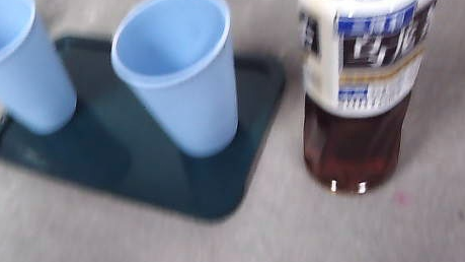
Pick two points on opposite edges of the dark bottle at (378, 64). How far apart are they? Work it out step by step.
Actual span ~ 5.6 cm
Opposite edges: (304, 64), (419, 64)
Apparent span = 419 - 304 = 115 px
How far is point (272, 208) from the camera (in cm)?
34.7
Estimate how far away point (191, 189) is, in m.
0.370
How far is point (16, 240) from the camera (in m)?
0.400
